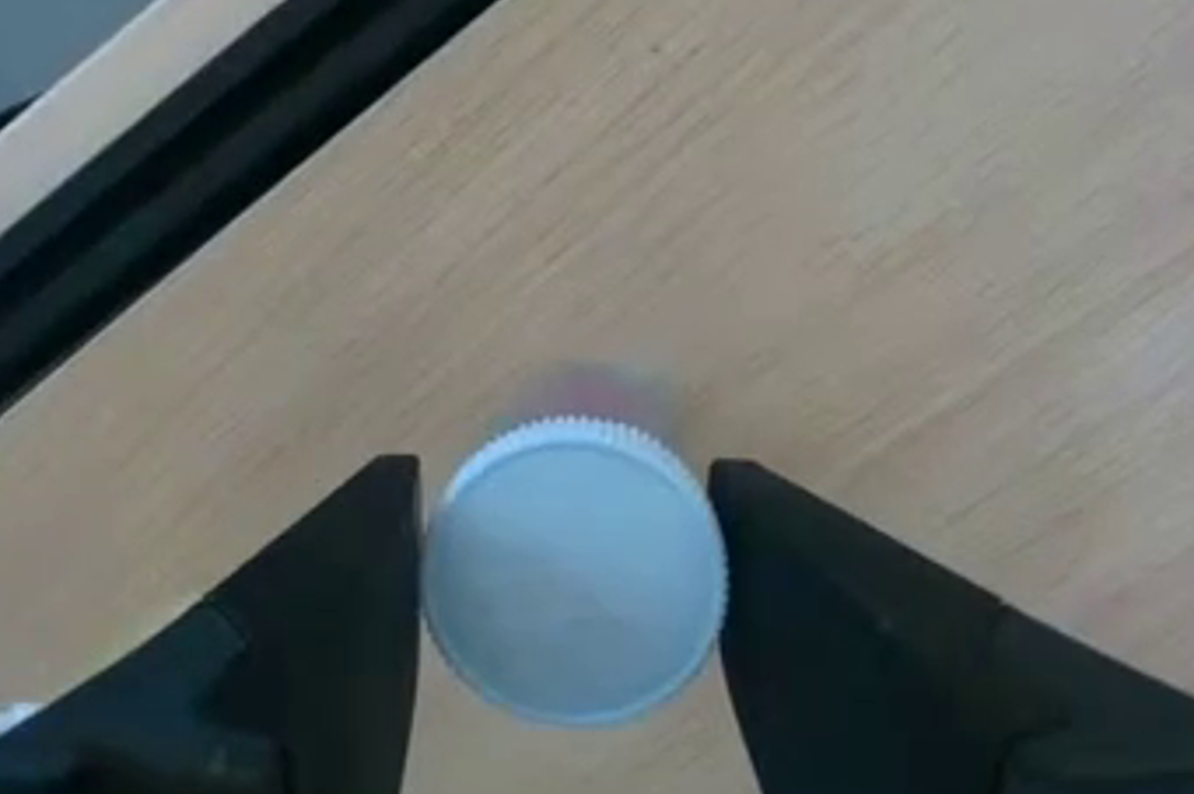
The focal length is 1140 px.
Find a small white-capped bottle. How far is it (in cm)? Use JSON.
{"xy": [568, 568], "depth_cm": 9.6}
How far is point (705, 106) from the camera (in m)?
0.158
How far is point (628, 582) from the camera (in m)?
0.095
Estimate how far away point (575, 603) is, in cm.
9.6
